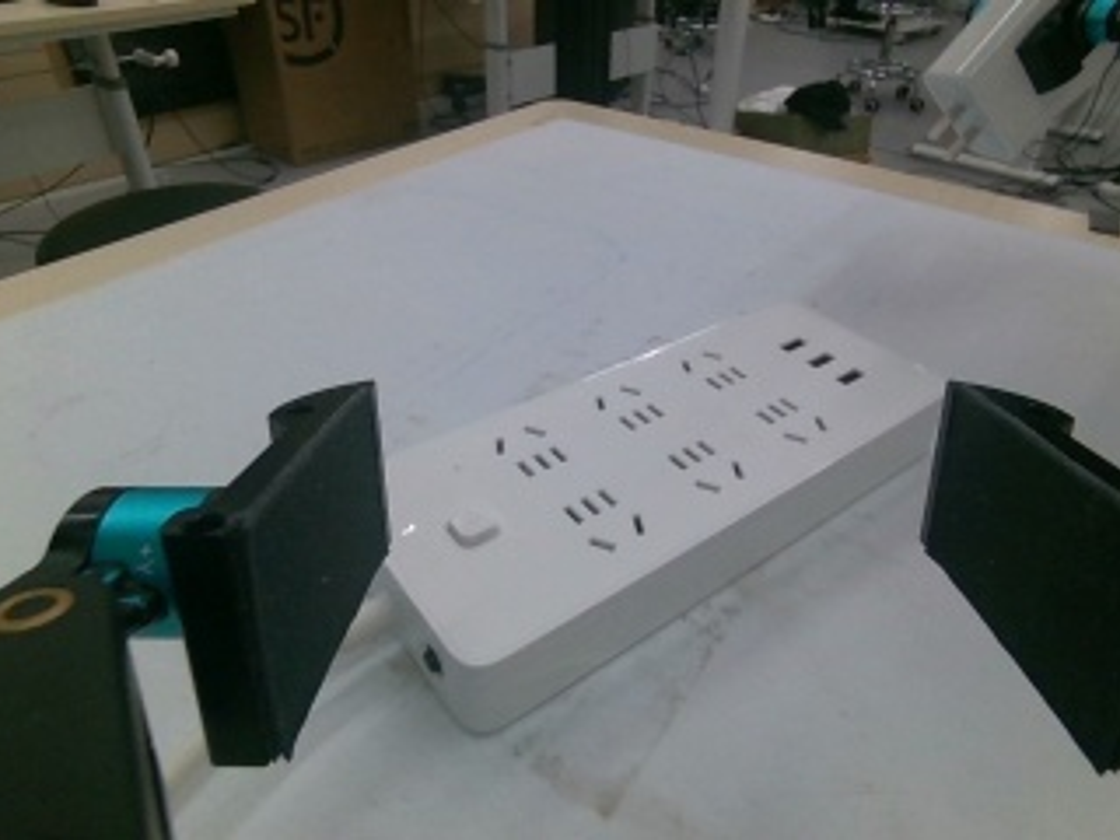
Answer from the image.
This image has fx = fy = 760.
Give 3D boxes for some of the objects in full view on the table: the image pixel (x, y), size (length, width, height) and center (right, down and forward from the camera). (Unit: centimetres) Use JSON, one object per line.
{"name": "white power strip", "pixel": [540, 540], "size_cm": [20.8, 8.7, 3.2], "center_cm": [3.7, 1.9, 26.1]}

